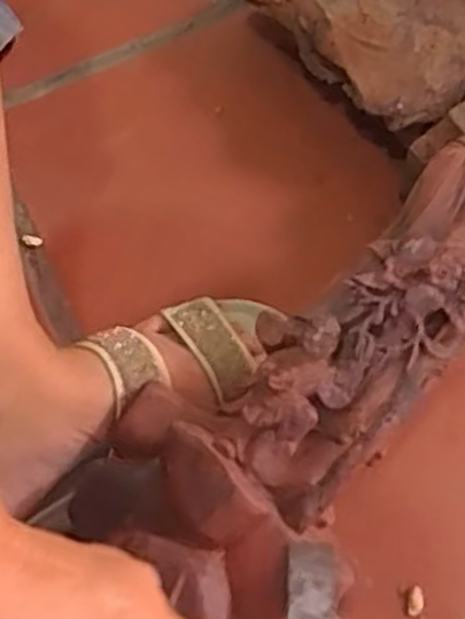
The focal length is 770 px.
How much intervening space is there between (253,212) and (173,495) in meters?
0.269

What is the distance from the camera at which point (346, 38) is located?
559 millimetres

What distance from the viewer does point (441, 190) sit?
41.8 cm

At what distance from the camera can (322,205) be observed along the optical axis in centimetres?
60.4

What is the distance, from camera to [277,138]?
2.090 ft

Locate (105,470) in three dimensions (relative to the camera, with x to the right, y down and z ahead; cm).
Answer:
(-6.6, 8.1, 43.4)

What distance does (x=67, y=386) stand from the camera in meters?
0.444

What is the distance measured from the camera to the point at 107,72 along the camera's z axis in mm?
665

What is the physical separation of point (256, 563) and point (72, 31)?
503 mm

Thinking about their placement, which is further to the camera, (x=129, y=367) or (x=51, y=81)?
(x=51, y=81)

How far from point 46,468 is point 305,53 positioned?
362 millimetres

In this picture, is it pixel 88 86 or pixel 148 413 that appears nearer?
pixel 148 413

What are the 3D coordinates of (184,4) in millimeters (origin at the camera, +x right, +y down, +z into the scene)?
(-47, -293, 704)

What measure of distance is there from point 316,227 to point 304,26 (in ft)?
0.521

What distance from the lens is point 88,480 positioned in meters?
0.435

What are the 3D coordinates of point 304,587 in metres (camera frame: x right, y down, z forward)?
(0.032, 0.118, 0.370)

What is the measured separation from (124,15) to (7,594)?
1.799 ft

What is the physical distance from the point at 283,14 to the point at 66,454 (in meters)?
0.372

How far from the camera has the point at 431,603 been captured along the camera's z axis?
48.5cm

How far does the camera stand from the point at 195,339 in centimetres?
50.2
